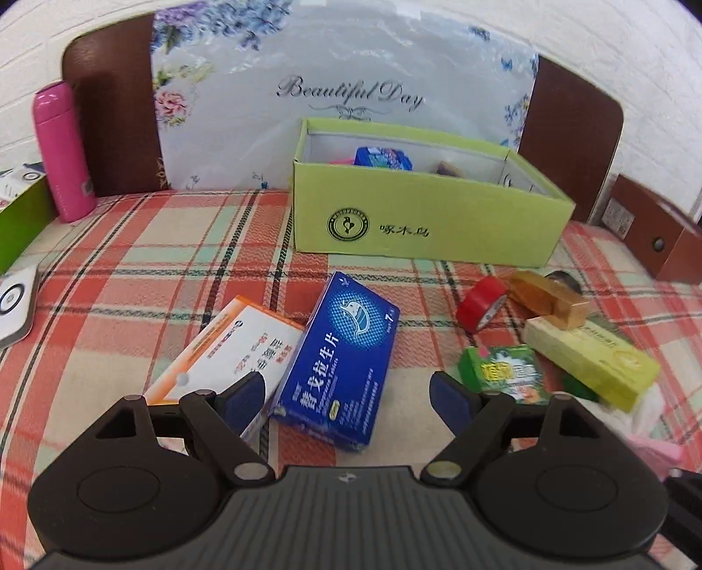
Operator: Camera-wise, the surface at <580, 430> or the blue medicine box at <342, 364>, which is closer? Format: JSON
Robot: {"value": "surface at <580, 430>"}
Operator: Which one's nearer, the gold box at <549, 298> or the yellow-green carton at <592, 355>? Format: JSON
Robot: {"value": "yellow-green carton"}
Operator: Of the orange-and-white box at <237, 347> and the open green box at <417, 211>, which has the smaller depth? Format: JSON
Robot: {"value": "orange-and-white box"}
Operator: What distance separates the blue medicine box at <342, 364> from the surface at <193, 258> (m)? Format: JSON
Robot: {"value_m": 0.183}
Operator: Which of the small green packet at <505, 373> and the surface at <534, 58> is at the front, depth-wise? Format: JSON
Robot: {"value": "small green packet at <505, 373>"}
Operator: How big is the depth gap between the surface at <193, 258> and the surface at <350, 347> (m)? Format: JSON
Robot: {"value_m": 0.082}
